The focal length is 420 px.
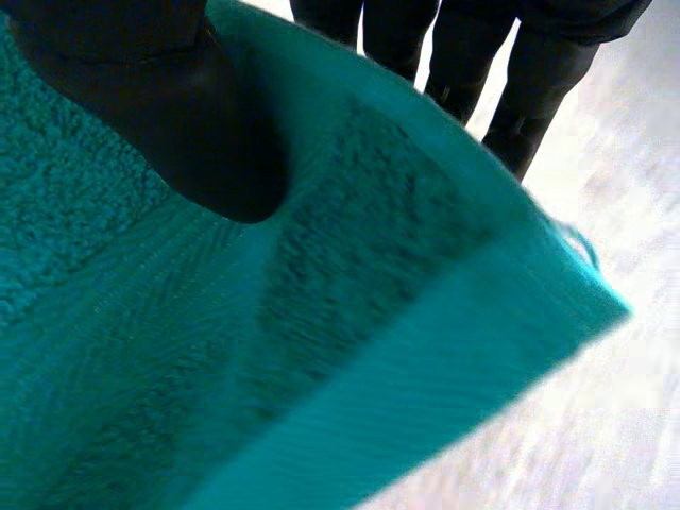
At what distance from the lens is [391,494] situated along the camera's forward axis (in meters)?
0.499

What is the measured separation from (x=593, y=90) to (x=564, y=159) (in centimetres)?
19.3

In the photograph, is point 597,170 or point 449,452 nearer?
point 449,452

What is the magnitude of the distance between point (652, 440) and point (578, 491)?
0.149 metres

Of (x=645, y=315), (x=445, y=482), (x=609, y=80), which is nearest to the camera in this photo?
(x=445, y=482)

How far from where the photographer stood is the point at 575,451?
56.6 centimetres

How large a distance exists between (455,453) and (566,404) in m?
0.186

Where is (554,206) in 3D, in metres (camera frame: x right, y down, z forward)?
(0.362, -0.075, 0.691)

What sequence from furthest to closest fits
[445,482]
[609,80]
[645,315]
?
1. [609,80]
2. [645,315]
3. [445,482]

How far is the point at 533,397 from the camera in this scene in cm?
57.6

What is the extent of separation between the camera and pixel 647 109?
2.675 ft

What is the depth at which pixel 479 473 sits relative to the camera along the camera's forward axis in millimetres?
528

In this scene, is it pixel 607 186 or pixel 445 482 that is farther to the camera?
pixel 607 186

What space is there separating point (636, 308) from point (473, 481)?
0.393 meters

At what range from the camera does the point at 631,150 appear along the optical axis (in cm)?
77.1

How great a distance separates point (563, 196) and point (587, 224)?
0.199ft

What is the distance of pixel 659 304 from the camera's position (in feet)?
2.216

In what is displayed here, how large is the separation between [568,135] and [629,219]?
180 millimetres

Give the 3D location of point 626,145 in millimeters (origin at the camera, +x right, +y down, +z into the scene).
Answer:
(541, -199, 773)

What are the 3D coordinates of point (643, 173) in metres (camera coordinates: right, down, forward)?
(0.562, -0.143, 0.759)

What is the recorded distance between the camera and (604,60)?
0.837 m

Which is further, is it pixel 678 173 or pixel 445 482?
pixel 678 173

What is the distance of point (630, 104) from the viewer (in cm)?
81.1
